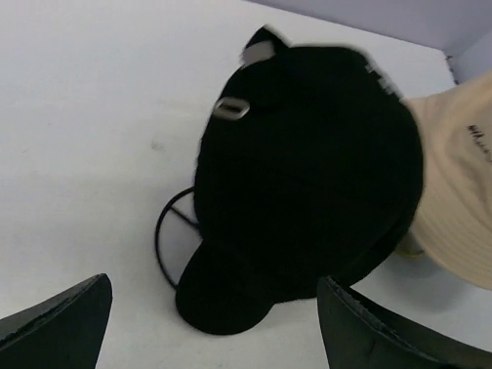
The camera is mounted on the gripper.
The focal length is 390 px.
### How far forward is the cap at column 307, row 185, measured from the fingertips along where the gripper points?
Roughly 7.6 cm.

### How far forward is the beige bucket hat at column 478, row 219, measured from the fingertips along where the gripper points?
Roughly 18.5 cm.

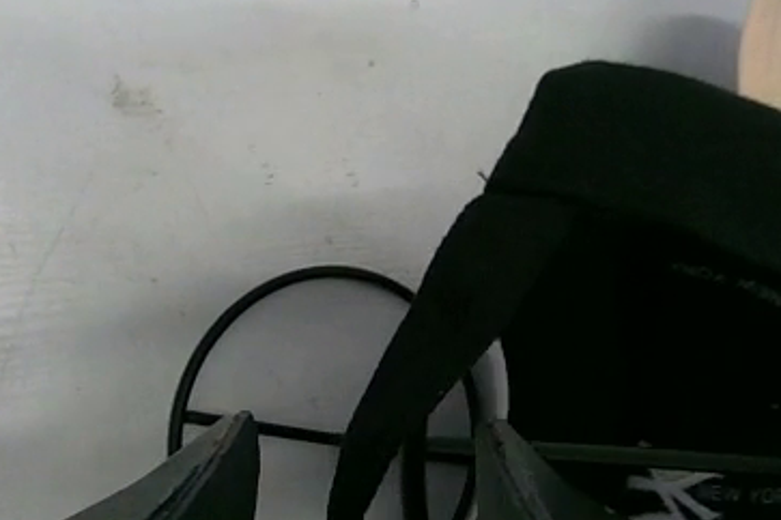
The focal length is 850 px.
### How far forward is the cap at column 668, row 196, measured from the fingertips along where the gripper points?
Roughly 3.4 cm.

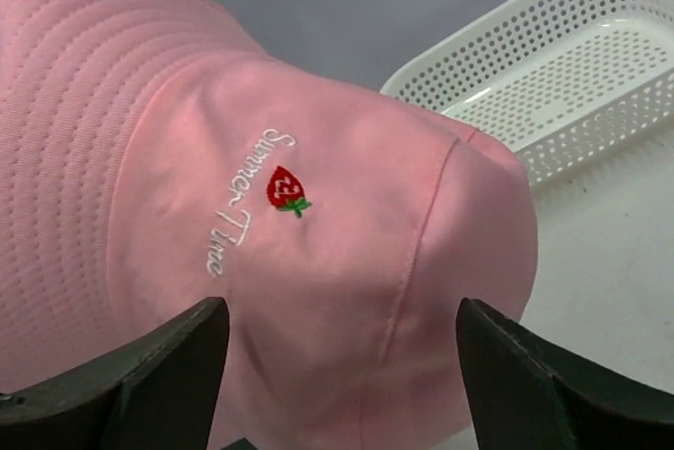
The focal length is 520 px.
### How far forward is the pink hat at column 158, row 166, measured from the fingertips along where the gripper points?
Roughly 3.3 cm.

